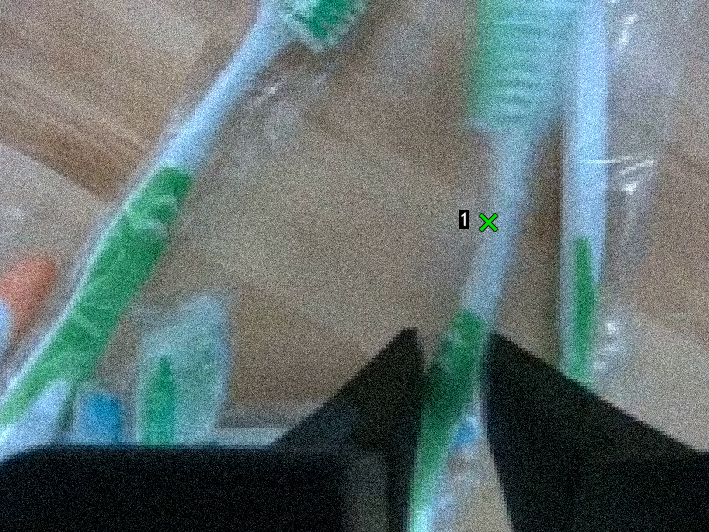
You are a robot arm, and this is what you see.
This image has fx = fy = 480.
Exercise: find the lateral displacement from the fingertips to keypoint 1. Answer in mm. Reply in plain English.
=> The horizontal offset in the image from the tool tip to keypoint 1 is 9 mm to the right.
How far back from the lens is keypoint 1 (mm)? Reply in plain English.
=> The depth at keypoint 1 is 112 mm.
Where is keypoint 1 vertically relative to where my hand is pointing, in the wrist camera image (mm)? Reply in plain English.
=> Looking through the wrist camera, the vertical separation between the gripper's forward line and keypoint 1 is 26 mm up.
